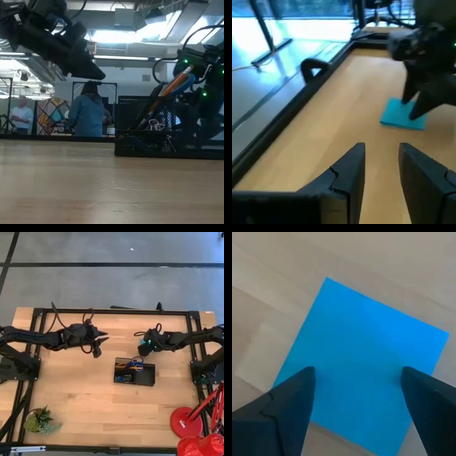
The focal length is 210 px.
Along where the gripper points, the separation between its tips and the black frame rail at (317, 67) is 40.8 cm.
